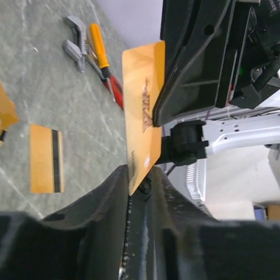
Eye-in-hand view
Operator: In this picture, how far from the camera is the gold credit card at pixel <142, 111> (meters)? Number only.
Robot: 0.150
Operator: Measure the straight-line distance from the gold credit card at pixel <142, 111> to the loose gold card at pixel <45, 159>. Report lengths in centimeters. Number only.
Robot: 21.9
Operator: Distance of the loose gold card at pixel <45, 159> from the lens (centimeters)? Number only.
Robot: 32.7
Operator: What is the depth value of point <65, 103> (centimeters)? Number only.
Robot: 38.6
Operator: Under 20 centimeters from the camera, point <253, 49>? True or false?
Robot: false
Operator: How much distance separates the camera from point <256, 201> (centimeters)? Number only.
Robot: 240.1
